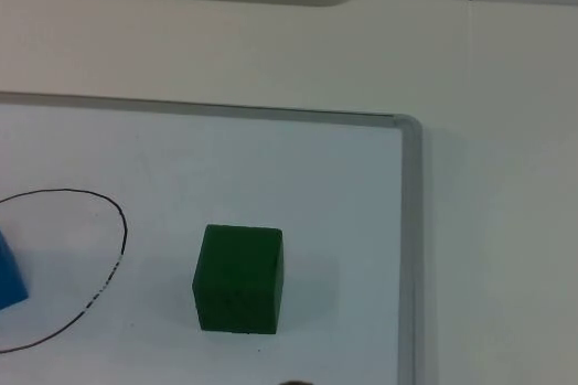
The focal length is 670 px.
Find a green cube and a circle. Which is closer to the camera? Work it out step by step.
Green cube: at (238, 278), depth ≈ 39.8 cm
Circle: at (121, 234), depth ≈ 48.8 cm
Comparison: 39.8 < 48.8
Closer: green cube
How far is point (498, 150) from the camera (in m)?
0.560
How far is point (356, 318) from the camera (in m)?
0.444
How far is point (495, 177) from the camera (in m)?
0.539
